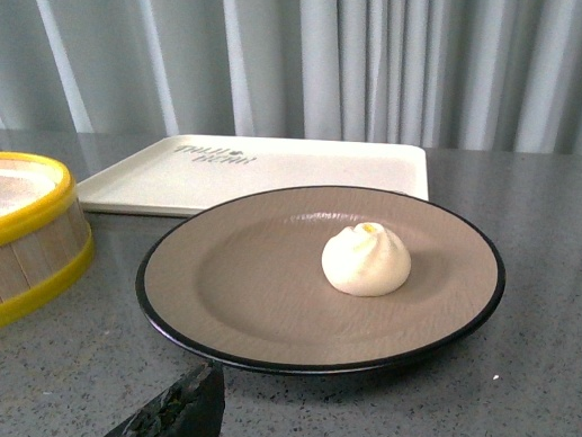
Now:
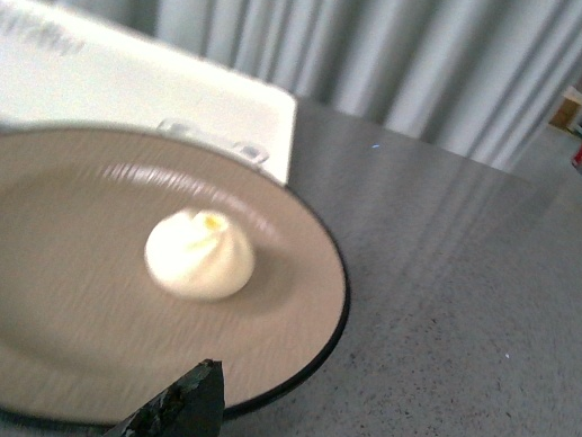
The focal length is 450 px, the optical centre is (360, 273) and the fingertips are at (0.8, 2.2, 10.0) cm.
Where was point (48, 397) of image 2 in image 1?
[270, 354]
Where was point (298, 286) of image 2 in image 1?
[454, 272]
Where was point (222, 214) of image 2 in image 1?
[377, 223]
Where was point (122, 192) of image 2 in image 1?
[299, 232]
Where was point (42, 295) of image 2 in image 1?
[254, 305]
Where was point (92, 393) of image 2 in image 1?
[299, 353]
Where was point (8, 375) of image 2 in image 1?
[242, 344]
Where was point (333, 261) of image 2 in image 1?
[483, 245]
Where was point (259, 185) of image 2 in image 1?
[403, 203]
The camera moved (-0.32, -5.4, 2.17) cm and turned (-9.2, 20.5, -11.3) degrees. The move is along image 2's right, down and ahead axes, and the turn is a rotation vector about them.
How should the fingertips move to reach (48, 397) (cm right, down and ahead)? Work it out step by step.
Same point in image 1: (270, 354)
Lens distortion: small
Without the rotation = (270, 354) rotated by (9.2, -20.5, 11.3) degrees = (75, 248)
Shift in y = 248 - 397 = -149 px
Pixels from centre = 248 - 273 = -25 px
Depth = (focal length * move down - pixels from centre * move ahead) / shift = (450 * (-5.4) - (-25) * 2.17) / (-149) = (-2430 - (-54.25)) / (-149) = -2375.75 / (-149) = 15.9 cm
Right of the camera = (x - centre x) * depth / focal length = (48 - 360) * 15.9 / 450 = -11.0 cm
Down from the camera = (y - centre y) * depth / focal length = (397 - 273) * 15.9 / 450 = 4.4 cm
Offset = (right, down, depth) - fingertips = (-11.0, 4.4, 15.9) - (0.8, 2.2, 10.0) = (-11.8, 2.2, 5.9) cm
If I closed now, would that point be between the fingertips? no
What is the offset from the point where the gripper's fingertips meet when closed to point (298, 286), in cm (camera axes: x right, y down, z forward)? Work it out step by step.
Same point in image 1: (454, 272)
Lens distortion: small
Without the rotation = (454, 272) rotated by (9.2, -20.5, 11.3) degrees = (298, 202)
Shift in y = 202 - 286 = -84 px
Pixels from centre = 202 - 273 = -71 px
Depth = (focal length * move down - pixels from centre * move ahead) / shift = (450 * (-5.4) - (-71) * 2.17) / (-84) = (-2430 - (-154.07)) / (-84) = -2275.93 / (-84) = 27.1 cm
Right of the camera = (x - centre x) * depth / focal length = (298 - 360) * 27.1 / 450 = -3.7 cm
Down from the camera = (y - centre y) * depth / focal length = (286 - 273) * 27.1 / 450 = 0.8 cm
Offset = (right, down, depth) - fingertips = (-3.7, 0.8, 27.1) - (0.8, 2.2, 10.0) = (-4.5, -1.4, 17.1) cm
If I closed now, would that point be between the fingertips? no
